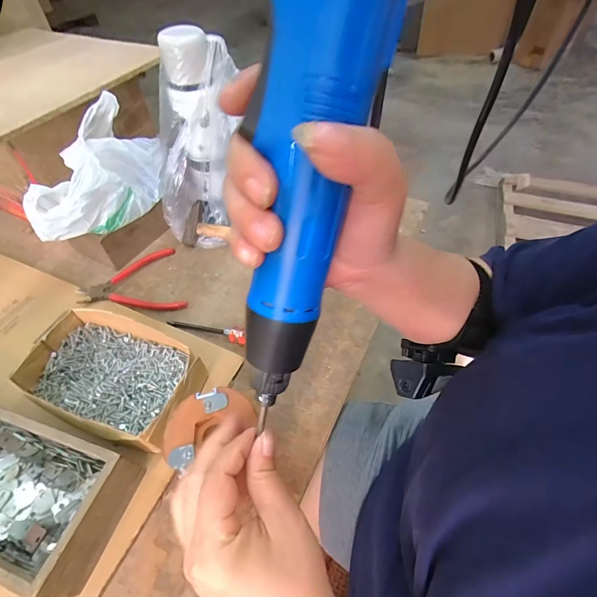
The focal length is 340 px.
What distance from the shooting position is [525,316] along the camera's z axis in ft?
0.750

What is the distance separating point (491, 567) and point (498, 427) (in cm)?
6.1

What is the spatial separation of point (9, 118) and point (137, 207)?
16.3 centimetres

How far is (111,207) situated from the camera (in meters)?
0.466

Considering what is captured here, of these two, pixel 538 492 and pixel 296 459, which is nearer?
pixel 538 492

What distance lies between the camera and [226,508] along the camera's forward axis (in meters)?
0.177

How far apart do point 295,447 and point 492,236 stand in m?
1.479

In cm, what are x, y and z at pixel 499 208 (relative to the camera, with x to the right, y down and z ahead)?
(86.8, -39.0, 148.5)

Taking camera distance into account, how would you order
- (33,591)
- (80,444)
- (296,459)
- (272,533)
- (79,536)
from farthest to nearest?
(296,459) > (80,444) > (79,536) > (33,591) > (272,533)

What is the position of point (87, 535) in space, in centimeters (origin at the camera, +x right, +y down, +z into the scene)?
(-16.8, 18.8, 27.3)

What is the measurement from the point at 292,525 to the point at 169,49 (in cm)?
51.6

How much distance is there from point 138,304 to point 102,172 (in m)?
0.174

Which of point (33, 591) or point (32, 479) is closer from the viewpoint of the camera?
point (33, 591)

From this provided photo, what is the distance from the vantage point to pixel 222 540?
6.52 inches

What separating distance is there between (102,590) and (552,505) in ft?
1.128

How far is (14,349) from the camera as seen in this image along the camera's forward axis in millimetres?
433

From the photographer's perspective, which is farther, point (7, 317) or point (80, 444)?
point (7, 317)

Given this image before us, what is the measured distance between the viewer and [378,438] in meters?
0.408

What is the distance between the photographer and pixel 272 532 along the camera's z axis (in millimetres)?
175

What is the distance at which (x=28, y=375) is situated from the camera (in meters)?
0.368

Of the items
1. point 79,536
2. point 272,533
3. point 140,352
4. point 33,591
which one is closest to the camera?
point 272,533

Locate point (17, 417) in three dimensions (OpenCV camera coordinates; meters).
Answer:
(-0.259, 0.110, 0.316)

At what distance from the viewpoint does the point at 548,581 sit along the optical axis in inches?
5.24
